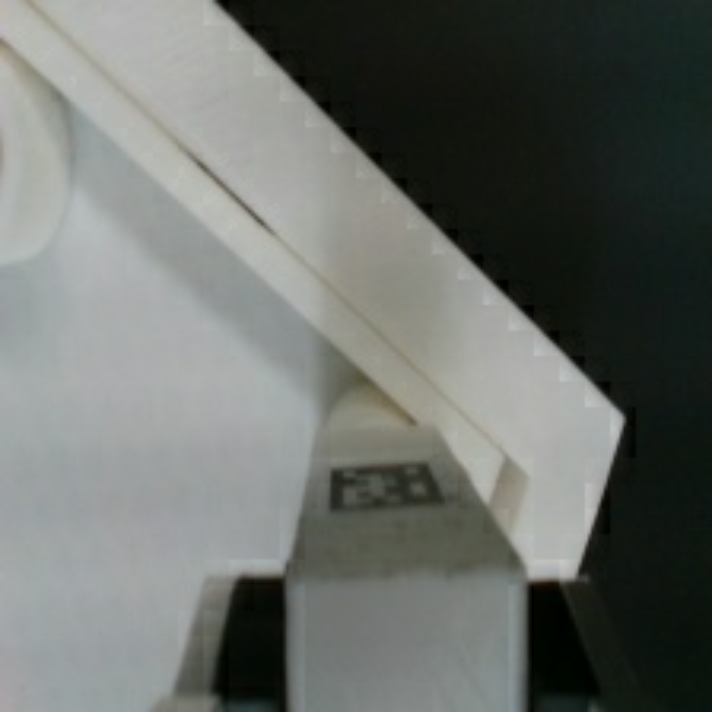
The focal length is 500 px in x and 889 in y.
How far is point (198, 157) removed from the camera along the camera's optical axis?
0.402 feet

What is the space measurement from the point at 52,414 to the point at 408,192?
112 mm

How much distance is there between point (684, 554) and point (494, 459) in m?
0.09

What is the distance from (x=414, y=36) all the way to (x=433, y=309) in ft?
0.17

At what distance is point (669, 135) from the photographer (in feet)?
0.52

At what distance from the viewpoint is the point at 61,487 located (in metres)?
0.15

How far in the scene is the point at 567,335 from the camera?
0.16 metres

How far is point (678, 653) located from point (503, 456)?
0.09 metres

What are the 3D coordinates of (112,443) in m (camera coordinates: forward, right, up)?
(0.151, -0.074, -0.016)

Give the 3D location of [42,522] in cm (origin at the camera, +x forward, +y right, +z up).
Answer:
(15.2, -9.6, -2.9)

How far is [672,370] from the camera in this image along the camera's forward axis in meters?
0.16

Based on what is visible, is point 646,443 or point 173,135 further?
point 646,443

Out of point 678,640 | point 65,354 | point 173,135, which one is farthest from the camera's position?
point 678,640

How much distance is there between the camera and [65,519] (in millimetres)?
152

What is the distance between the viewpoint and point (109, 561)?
0.505 ft

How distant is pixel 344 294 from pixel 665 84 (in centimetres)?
11.0

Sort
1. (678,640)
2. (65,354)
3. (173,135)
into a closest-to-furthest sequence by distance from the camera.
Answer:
(173,135) → (65,354) → (678,640)

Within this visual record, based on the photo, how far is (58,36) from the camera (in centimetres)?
12.4

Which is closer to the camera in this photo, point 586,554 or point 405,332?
point 405,332

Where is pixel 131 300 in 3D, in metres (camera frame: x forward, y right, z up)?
(0.148, -0.067, 0.008)

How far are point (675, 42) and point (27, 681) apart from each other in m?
0.23

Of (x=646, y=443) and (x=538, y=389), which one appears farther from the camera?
(x=646, y=443)

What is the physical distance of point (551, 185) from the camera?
0.511 feet
